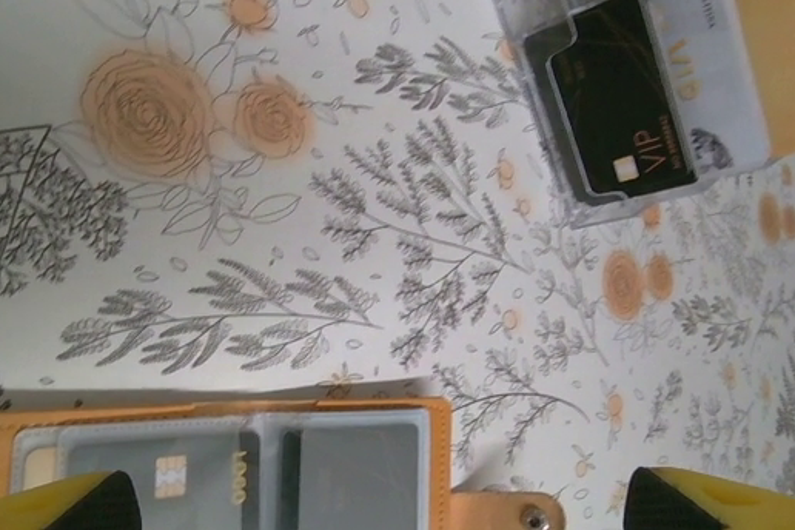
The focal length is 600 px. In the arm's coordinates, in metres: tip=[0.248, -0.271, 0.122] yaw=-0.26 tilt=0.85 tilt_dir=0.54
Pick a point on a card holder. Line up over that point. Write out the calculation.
Card holder: at (436, 510)
Where the gripper would land: (171, 434)
Error right in the picture ≈ 0.100 m
Error up in the picture ≈ -0.039 m
Picture right, in the arm's axes = (cos(yaw), sin(yaw)) = (cos(-0.26), sin(-0.26)) = (0.966, -0.257)
Picture up, in the arm's axes = (-sin(yaw), cos(yaw)) = (0.257, 0.966)
Move = error right × picture right + error up × picture up = 0.100 × (0.966, -0.257) + (-0.039) × (0.257, 0.966) = (0.087, -0.063) m
Goal = tip + move = (0.248, -0.271) + (0.087, -0.063) = (0.335, -0.334) m
Length of the move = √(0.087² + (-0.063)²) = 0.107 m
Lined up already (within 0.02 m)? 0.107 ≥ 0.02, so no
